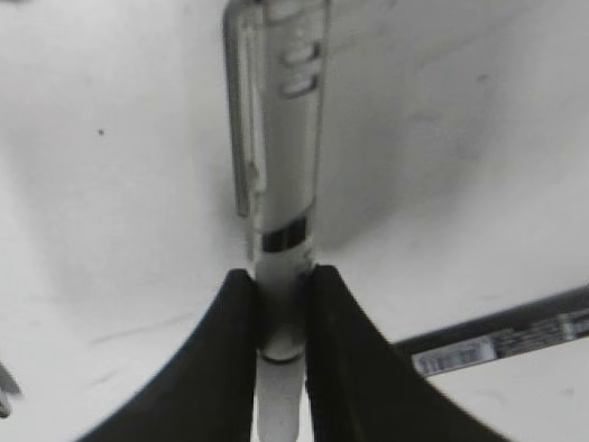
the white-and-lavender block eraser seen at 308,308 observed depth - No white-and-lavender block eraser visible
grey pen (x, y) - 277,228
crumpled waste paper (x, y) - Not in this picture
